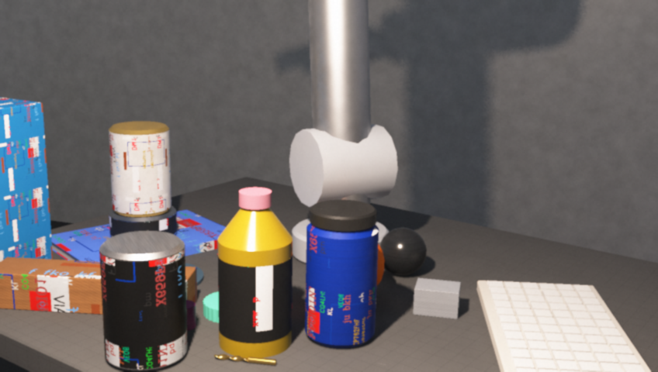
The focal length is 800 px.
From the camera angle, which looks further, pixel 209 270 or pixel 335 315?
pixel 209 270

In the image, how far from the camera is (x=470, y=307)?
0.861m

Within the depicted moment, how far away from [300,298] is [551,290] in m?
0.274

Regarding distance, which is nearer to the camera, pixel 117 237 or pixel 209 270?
pixel 117 237

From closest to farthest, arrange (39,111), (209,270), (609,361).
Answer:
1. (609,361)
2. (39,111)
3. (209,270)

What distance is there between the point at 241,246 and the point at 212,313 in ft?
0.424

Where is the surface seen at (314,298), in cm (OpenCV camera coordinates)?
(-1.4, 10.6, 75.0)

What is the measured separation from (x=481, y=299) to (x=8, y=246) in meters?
0.520

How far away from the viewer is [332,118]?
94.5 cm

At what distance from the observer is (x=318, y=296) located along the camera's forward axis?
2.446 feet

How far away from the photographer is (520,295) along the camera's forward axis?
851 mm

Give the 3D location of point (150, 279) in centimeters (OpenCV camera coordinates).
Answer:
(-15.2, 8.0, 67.9)

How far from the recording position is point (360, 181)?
0.953 meters

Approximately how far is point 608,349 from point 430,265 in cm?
29.2

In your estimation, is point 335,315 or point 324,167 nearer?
point 335,315

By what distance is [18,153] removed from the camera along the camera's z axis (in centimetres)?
86.7

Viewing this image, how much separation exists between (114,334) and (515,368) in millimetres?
351

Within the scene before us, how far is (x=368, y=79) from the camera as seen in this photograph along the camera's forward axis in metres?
0.961

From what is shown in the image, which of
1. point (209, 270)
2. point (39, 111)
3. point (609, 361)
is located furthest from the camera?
point (209, 270)

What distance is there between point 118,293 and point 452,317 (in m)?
0.346

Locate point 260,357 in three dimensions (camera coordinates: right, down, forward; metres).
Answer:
(-0.063, 0.158, 0.734)

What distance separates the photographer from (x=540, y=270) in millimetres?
976

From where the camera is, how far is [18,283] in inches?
32.24
